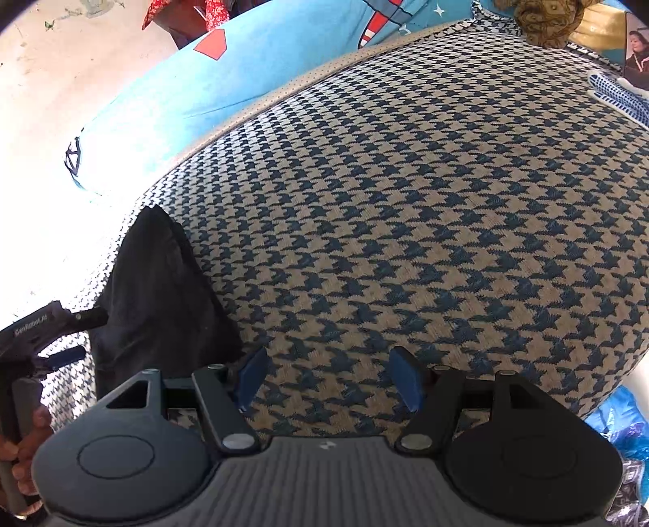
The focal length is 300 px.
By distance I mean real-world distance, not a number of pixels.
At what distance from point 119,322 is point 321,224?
230mm

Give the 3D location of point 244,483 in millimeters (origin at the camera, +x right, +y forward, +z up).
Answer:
(-15, 43, -36)

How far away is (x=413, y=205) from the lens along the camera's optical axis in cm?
22.1

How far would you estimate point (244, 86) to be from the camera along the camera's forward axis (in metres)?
0.41

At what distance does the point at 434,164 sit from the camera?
0.769ft

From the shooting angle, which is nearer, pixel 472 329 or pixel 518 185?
pixel 472 329

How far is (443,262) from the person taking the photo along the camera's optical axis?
0.19m

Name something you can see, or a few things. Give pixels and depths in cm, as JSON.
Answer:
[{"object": "navy-and-beige houndstooth woven cushion", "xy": [405, 211], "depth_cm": 22.2}]

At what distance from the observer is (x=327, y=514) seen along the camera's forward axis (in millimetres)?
38

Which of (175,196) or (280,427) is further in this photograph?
(175,196)

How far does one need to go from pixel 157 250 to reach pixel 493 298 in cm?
28.8

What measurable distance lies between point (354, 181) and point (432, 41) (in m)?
0.37

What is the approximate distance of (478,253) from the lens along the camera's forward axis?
180 mm

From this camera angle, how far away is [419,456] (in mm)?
52

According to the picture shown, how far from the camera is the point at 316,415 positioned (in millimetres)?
170

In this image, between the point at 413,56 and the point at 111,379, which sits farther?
the point at 413,56

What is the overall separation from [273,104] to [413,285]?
393mm

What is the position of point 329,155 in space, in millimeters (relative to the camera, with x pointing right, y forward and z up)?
(3, 295, 131)
